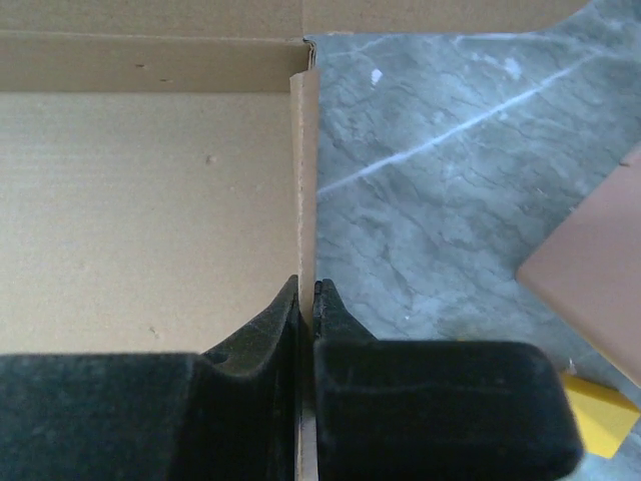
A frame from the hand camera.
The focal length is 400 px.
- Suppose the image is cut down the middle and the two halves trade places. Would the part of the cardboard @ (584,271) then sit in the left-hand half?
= yes
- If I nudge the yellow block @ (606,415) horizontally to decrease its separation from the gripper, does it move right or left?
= left
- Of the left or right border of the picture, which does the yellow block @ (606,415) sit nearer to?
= right
